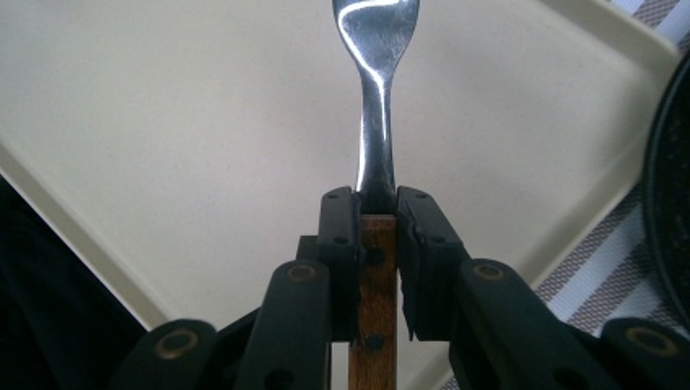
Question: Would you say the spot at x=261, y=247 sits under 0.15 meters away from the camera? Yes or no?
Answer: No.

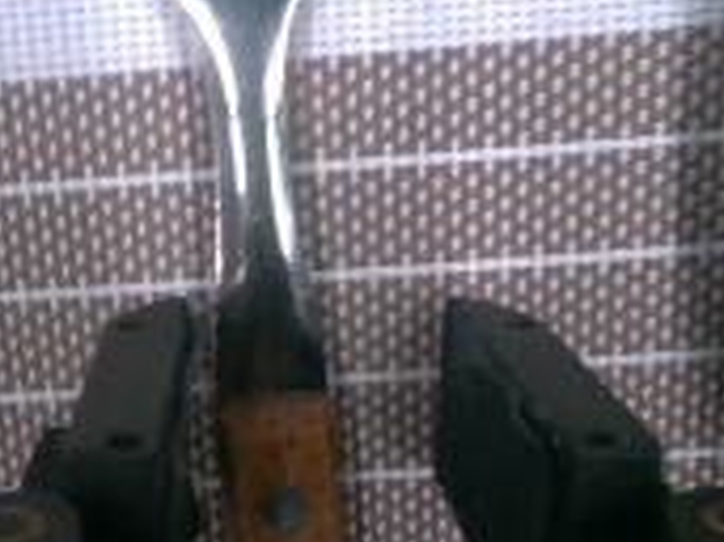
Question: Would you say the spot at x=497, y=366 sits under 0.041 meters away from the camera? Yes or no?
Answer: No.

